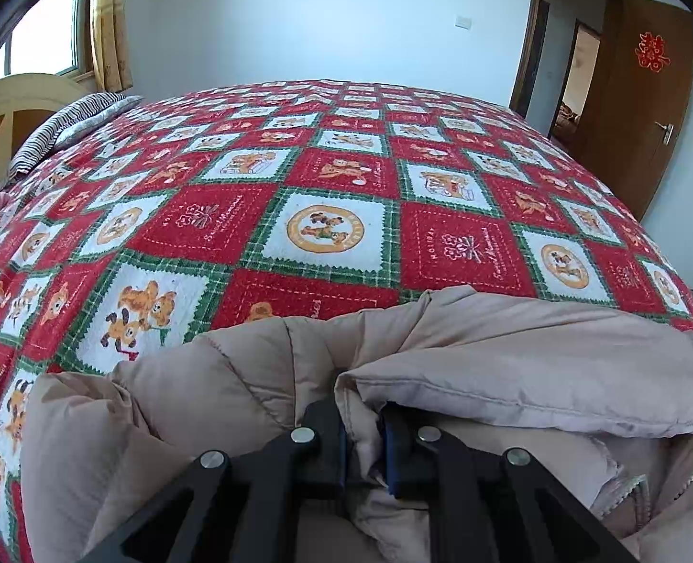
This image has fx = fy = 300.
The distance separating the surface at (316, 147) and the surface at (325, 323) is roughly twenty-five centimetres.
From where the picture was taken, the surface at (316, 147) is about thirty centimetres away.
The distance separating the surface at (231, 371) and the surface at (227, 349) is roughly one centimetre.
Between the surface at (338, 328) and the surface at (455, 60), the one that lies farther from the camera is the surface at (455, 60).
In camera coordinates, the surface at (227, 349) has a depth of ten centimetres.
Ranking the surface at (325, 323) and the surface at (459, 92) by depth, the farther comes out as the surface at (459, 92).
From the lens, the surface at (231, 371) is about ten centimetres away.
